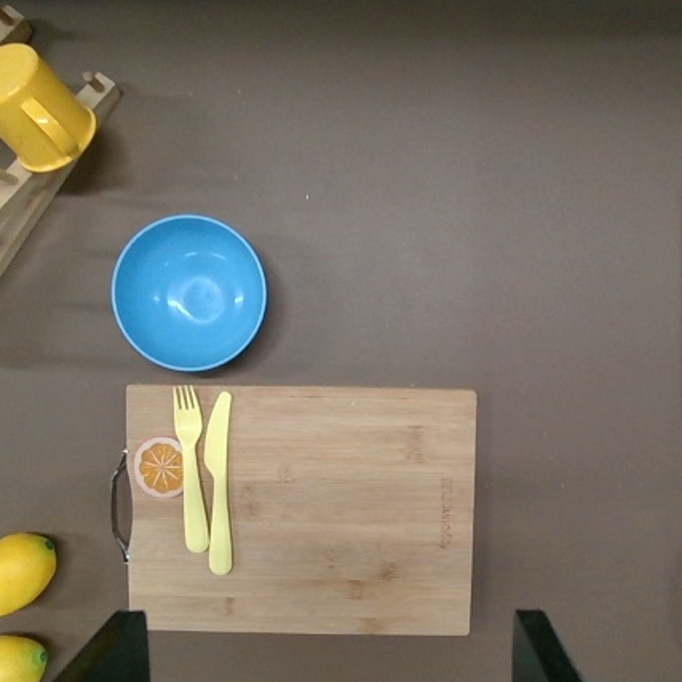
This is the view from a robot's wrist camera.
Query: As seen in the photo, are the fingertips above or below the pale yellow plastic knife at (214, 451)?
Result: below
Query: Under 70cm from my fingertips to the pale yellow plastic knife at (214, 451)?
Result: yes
